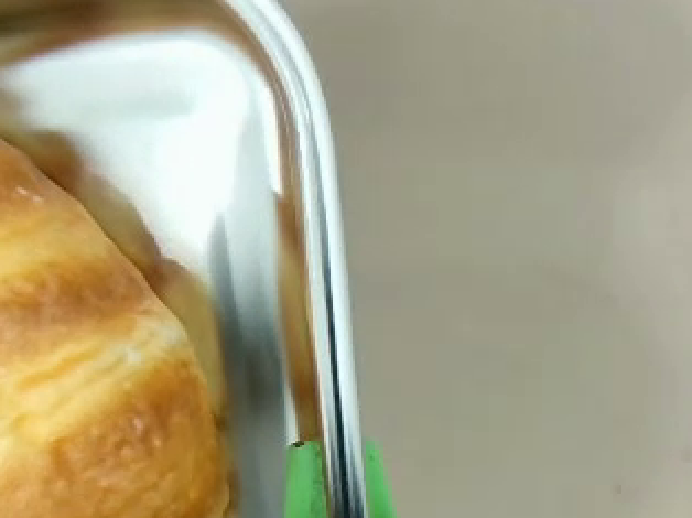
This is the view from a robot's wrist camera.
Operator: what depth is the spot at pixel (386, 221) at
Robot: Roughly 22.3 centimetres from the viewpoint.
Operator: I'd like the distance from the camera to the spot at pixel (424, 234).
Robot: 22.3 centimetres or so.
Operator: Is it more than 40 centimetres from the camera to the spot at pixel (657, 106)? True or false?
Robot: false
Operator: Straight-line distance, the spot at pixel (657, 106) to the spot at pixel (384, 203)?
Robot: Close to 8.1 centimetres.
